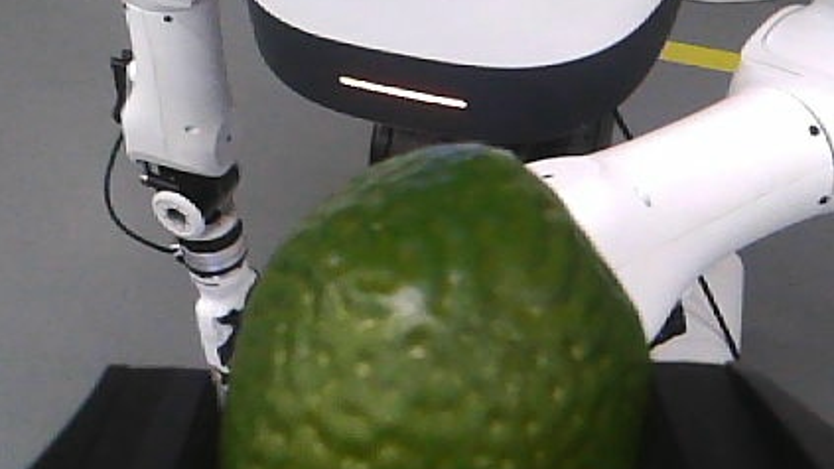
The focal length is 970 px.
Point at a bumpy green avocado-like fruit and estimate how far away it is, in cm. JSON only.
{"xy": [436, 402], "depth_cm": 10.0}
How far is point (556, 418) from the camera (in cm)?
10.3
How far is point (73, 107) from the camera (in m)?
1.81
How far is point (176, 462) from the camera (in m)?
0.10
